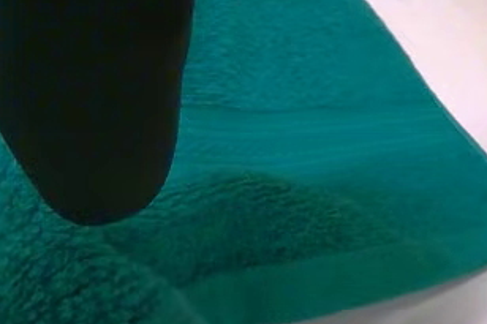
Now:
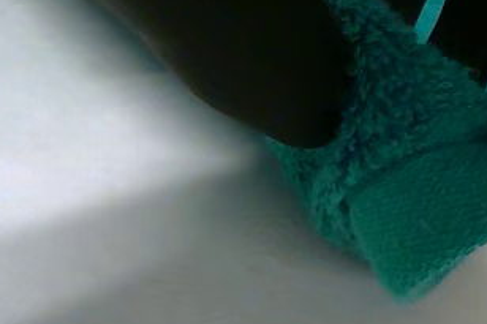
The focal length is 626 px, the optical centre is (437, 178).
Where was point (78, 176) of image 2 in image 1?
out of view
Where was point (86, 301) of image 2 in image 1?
out of view
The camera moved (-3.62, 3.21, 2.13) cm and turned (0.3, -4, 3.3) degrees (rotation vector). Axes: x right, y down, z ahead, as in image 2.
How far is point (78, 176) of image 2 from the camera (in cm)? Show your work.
In image 1: out of view, so can't triangulate
Depth by eye ≈ 13.3 cm
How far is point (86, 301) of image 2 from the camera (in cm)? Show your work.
In image 1: out of view, so can't triangulate
Depth by eye ≈ 11.7 cm
